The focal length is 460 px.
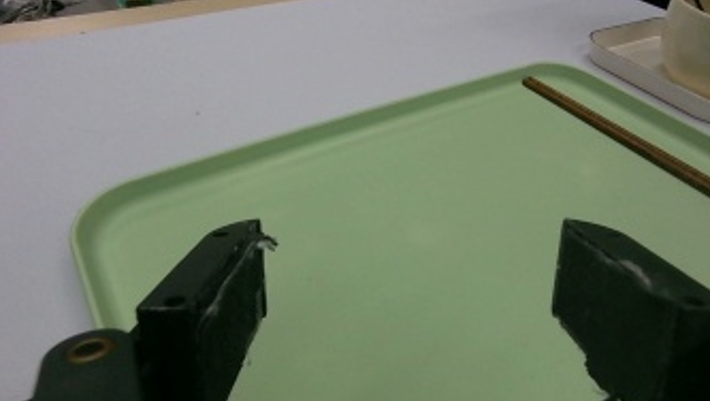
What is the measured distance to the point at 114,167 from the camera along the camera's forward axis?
0.27 m

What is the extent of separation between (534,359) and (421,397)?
5.3 cm

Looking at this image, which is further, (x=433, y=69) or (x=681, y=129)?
(x=433, y=69)

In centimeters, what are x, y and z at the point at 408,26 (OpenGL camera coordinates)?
(5.2, 16.8, -45.1)

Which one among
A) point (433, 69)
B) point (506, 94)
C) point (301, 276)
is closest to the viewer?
point (301, 276)

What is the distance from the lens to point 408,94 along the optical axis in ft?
1.15

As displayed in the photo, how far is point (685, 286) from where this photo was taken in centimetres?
7.0

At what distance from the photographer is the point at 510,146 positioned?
30.6cm

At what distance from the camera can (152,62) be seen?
0.37 metres

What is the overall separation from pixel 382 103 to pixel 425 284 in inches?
6.56

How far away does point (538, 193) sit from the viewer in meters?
0.27

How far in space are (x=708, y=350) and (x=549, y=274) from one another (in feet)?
0.55

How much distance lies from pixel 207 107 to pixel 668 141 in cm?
32.3

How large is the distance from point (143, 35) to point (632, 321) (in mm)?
429

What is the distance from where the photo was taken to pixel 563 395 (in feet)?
0.59

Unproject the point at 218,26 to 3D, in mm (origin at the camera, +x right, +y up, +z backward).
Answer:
(-121, 155, -423)

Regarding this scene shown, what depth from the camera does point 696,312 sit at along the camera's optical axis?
0.06 meters

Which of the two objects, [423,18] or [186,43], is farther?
[423,18]

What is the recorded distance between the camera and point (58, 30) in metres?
0.44

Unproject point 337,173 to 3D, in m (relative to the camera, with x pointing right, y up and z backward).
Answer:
(-0.010, 0.015, -0.274)

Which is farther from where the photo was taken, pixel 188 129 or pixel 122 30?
pixel 122 30

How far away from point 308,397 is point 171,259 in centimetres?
9.5

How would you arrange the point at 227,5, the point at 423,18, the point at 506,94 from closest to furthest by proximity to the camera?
the point at 506,94 → the point at 423,18 → the point at 227,5
